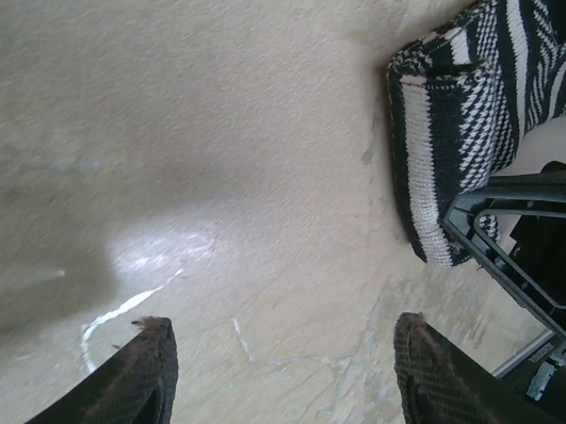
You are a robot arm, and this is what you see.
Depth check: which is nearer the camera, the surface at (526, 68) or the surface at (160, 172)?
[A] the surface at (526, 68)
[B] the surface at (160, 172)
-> B
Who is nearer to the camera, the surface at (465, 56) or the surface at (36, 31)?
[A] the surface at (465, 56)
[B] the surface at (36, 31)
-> B
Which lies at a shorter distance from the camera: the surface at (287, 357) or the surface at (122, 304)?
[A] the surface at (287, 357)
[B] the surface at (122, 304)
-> B
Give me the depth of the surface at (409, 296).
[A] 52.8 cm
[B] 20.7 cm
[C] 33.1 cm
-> B
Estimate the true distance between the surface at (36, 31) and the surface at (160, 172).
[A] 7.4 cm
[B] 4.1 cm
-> B
